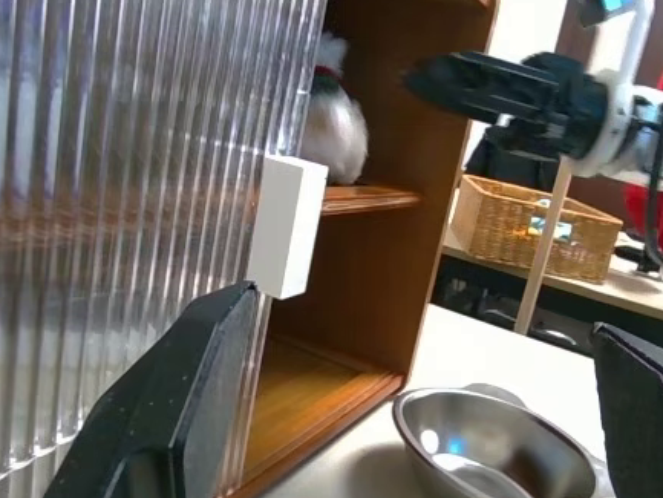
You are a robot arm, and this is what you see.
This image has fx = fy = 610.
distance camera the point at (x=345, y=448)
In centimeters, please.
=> Roughly 42.7cm from the viewpoint.
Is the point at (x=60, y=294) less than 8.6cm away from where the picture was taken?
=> no
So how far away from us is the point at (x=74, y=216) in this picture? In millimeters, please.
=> 194mm.
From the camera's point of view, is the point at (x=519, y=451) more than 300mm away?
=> yes
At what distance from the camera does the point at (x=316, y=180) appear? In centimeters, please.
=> 26.7cm, roughly.
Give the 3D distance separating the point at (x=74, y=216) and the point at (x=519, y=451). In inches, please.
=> About 13.8in.
